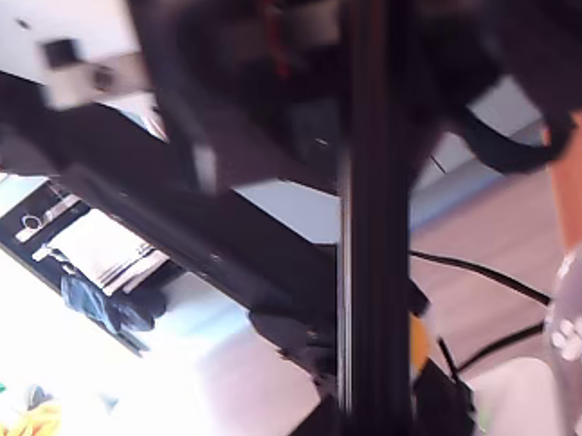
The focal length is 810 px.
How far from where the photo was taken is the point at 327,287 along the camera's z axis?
474 mm

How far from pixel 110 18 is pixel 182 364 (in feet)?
7.166

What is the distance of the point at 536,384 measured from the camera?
20.28 inches

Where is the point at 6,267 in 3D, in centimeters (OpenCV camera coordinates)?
(-82.6, 14.7, 246.9)

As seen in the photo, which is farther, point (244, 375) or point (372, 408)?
point (244, 375)

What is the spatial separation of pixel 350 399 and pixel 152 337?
233.2 cm

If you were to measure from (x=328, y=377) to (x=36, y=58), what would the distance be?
23.9 centimetres

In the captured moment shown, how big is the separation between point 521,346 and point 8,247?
190.5cm

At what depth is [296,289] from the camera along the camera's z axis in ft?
1.525

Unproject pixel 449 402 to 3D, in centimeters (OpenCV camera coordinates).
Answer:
(10.1, 11.8, 51.0)

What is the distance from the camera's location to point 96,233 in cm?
220.7

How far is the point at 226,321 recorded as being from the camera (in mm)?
2371

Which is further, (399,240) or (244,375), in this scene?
(244,375)

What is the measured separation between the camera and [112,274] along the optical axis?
2.248 m

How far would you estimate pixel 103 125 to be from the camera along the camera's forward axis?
46.9cm

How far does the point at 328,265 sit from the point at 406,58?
36.7 cm

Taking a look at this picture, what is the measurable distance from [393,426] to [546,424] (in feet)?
1.364

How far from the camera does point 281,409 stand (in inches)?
75.29

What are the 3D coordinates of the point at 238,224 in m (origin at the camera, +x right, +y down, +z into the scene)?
(-0.030, 0.004, 0.471)

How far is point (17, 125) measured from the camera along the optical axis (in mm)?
447
